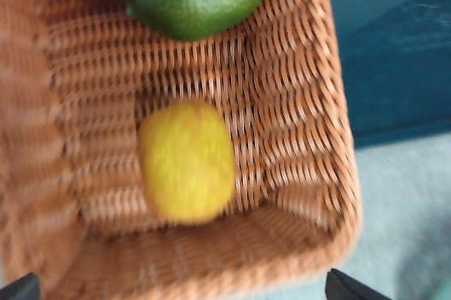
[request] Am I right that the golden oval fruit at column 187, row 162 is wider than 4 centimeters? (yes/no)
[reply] Yes.
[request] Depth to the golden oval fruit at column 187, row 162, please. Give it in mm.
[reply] 213 millimeters.
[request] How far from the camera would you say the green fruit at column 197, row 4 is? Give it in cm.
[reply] 21.5 centimeters.
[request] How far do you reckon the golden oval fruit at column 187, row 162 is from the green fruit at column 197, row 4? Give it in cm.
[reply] 8.8 centimeters.
